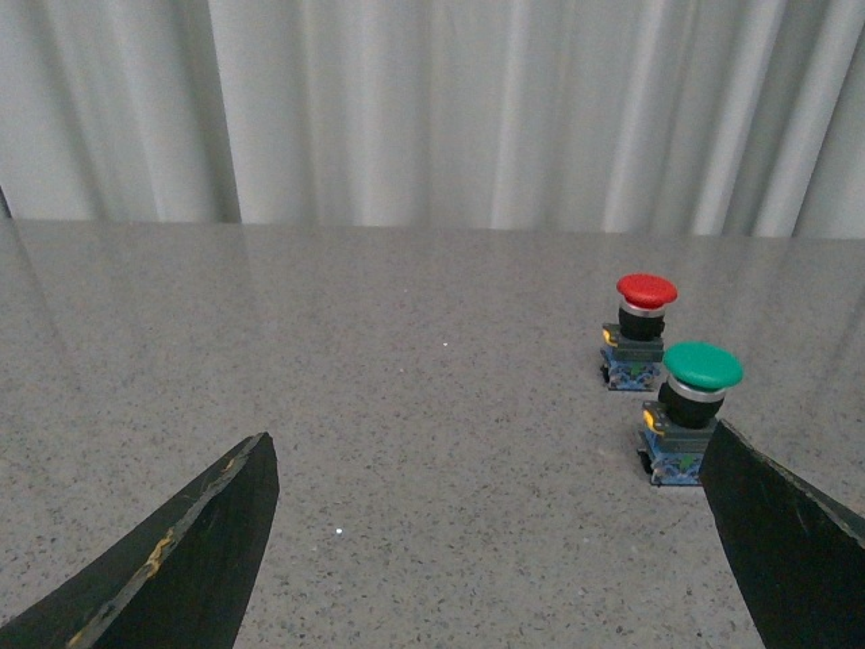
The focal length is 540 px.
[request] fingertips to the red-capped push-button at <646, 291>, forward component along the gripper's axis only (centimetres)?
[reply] about 23.3 centimeters
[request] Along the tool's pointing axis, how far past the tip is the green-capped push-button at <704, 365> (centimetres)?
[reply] about 14.7 centimeters
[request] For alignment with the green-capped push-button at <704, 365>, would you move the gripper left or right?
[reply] right
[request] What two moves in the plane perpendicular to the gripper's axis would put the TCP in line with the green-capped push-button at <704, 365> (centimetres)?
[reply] right 12.8 centimeters and down 8.3 centimeters
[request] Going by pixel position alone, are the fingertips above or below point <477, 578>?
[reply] above
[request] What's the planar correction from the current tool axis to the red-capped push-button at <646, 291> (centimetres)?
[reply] right 12.8 centimeters and down 8.3 centimeters
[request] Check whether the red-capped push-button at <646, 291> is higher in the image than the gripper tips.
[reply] yes
